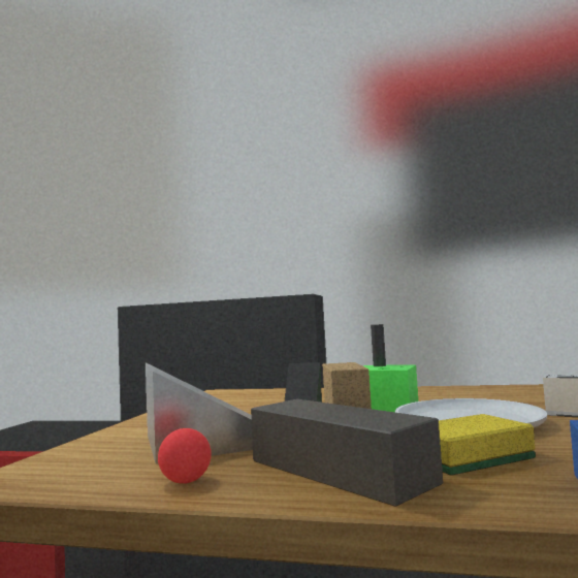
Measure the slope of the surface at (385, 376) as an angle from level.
Around 89 degrees.

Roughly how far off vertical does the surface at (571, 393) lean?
Around 0 degrees.

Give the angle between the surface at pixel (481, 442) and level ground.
Around 90 degrees.

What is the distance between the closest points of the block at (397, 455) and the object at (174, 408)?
Around 0.02 m.

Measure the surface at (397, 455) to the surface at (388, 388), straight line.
Around 0.32 m.

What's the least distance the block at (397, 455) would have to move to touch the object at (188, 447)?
Around 0.05 m.

